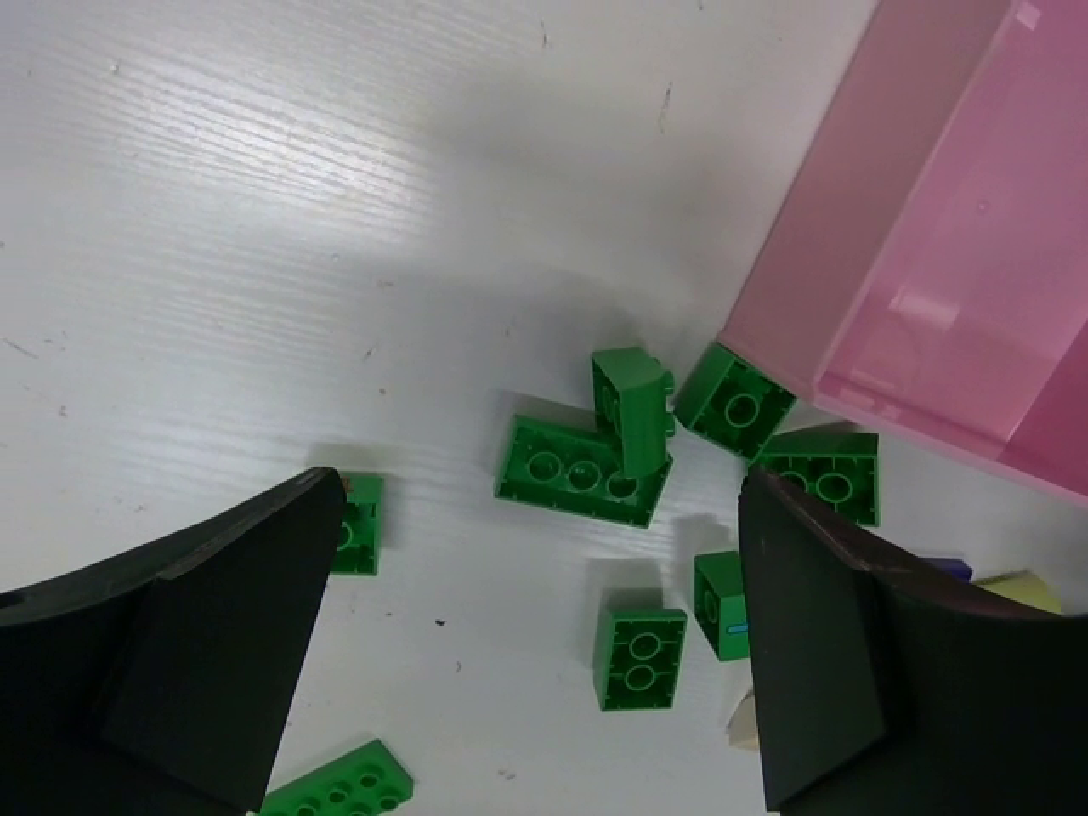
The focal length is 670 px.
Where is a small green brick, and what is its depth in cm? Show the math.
Pixel: (726, 403)
Endpoints: (690, 378), (772, 432)
Size in the image = sqrt((772 - 690)^2 + (432 - 378)^2) = 98 px
Actual size: about 3.6 cm
Depth = focal length * actual size / size in the image = 670 * 3.6 / 98 = 24.6 cm
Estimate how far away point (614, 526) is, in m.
0.277
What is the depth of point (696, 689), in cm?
31.2
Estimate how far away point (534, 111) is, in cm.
22.0
